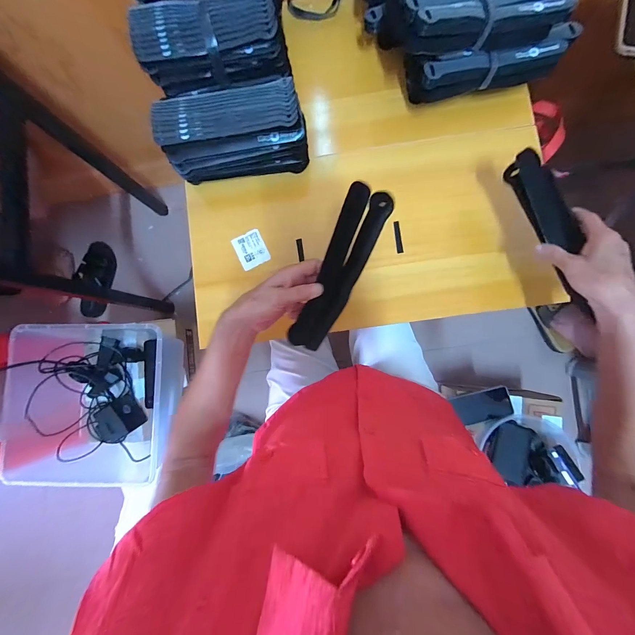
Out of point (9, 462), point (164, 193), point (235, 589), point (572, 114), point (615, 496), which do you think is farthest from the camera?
point (164, 193)

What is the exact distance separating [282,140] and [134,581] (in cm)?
49.8

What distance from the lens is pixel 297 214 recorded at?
0.547 metres

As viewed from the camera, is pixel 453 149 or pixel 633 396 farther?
pixel 453 149

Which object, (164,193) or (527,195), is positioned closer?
(527,195)

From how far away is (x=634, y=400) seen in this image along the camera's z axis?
1.003 ft

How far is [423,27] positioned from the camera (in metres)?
0.373

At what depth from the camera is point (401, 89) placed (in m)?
0.489

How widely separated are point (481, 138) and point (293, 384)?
1.673 ft

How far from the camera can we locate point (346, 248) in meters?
0.333

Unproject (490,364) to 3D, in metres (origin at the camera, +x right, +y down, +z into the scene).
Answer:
(0.565, 0.154, 0.936)

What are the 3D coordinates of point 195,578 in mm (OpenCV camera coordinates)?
(-81, 172, 189)

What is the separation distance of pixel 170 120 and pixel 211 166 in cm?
7.3

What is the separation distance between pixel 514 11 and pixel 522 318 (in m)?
0.793

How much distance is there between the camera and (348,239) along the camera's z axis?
1.087 feet

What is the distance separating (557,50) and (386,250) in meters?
0.352

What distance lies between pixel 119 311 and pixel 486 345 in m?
1.276

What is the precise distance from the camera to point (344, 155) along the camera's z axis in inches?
20.35

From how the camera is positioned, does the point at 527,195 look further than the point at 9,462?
No

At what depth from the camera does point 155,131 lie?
0.395m

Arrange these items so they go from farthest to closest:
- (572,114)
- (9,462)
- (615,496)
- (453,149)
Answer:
(572,114) → (9,462) → (453,149) → (615,496)

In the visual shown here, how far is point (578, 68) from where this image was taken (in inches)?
25.41

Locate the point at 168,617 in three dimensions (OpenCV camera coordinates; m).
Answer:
(-0.090, 0.180, 0.172)
